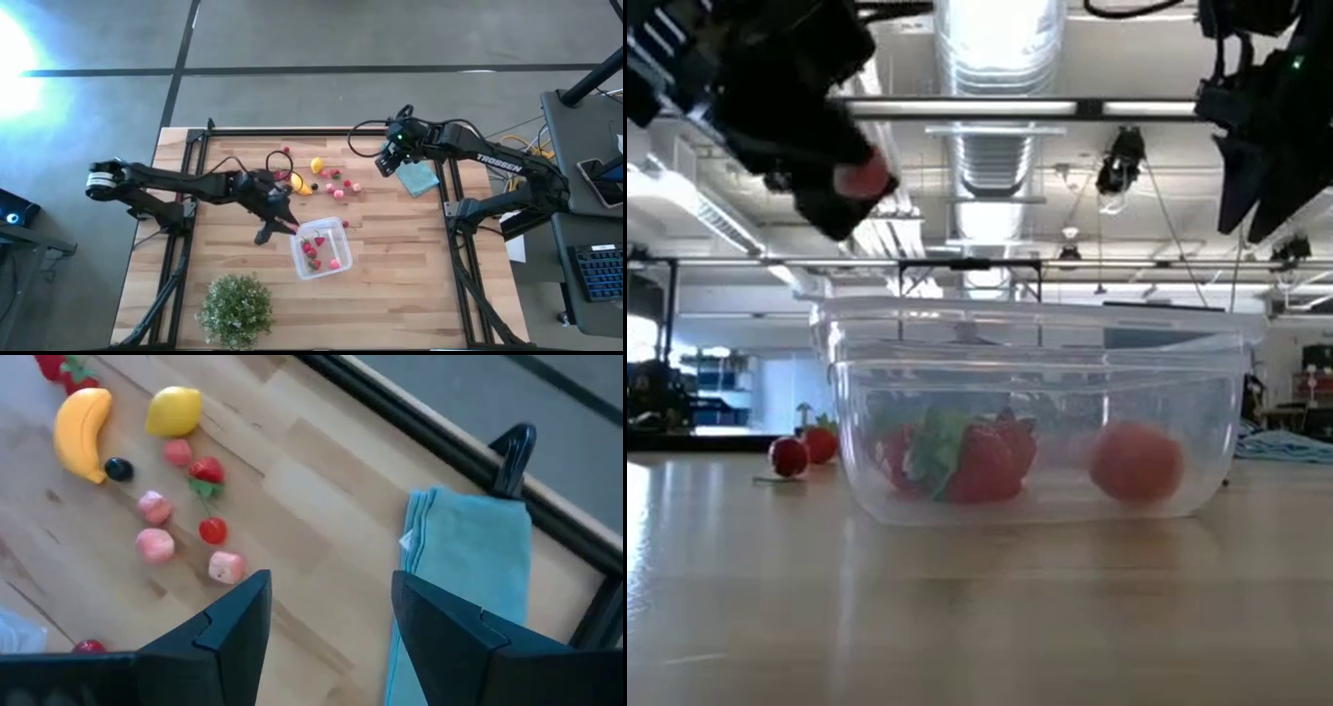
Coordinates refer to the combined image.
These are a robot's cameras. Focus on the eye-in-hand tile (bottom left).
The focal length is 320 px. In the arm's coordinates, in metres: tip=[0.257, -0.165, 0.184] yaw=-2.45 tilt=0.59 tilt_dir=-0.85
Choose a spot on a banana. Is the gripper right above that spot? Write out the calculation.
Banana: pixel (81, 419)
Where the gripper would land: (324, 596)
Gap right in the picture ≈ -0.233 m
Gap up in the picture ≈ 0.162 m
Picture right, in the arm's axes = (cos(yaw), sin(yaw)) = (cos(-2.45), sin(-2.45)) = (-0.770, -0.638)
Picture up, in the arm's axes = (-sin(yaw), cos(yaw)) = (0.638, -0.770)
Move = gap right · picture right + gap up · picture up = -0.233 · (-0.770, -0.638) + 0.162 · (0.638, -0.770) = (0.283, 0.024) m
New position = tip + move = (0.257, -0.165) + (0.283, 0.024) = (0.540, -0.141) m
Distance to move = √(0.283² + 0.024²) = 0.284 m
Lined up (within 0.02 m)? 0.284 ≥ 0.02, so no
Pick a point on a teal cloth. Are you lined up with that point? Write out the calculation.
Teal cloth: pixel (459, 563)
Where the gripper would land: (324, 596)
Gap right in the picture ≈ 0.127 m
Gap up in the picture ≈ 0.029 m
Picture right, in the arm's axes = (cos(yaw), sin(yaw)) = (cos(-2.45), sin(-2.45)) = (-0.770, -0.638)
Picture up, in the arm's axes = (-sin(yaw), cos(yaw)) = (0.638, -0.770)
Move = gap right · picture right + gap up · picture up = 0.127 · (-0.770, -0.638) + 0.029 · (0.638, -0.770) = (-0.079, -0.103) m
New position = tip + move = (0.257, -0.165) + (-0.079, -0.103) = (0.178, -0.268) m
Distance to move = √((-0.079)² + (-0.103)²) = 0.130 m
Lined up (within 0.02 m)? 0.130 ≥ 0.02, so no
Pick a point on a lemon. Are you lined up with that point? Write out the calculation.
Lemon: pixel (173, 410)
Where the gripper would land: (324, 596)
Gap right in the picture ≈ -0.142 m
Gap up in the picture ≈ 0.168 m
Picture right, in the arm's axes = (cos(yaw), sin(yaw)) = (cos(-2.45), sin(-2.45)) = (-0.770, -0.638)
Picture up, in the arm's axes = (-sin(yaw), cos(yaw)) = (0.638, -0.770)
Move = gap right · picture right + gap up · picture up = -0.142 · (-0.770, -0.638) + 0.168 · (0.638, -0.770) = (0.217, -0.039) m
New position = tip + move = (0.257, -0.165) + (0.217, -0.039) = (0.474, -0.204) m
Distance to move = √(0.217² + (-0.039)²) = 0.220 m
Lined up (within 0.02 m)? 0.220 ≥ 0.02, so no
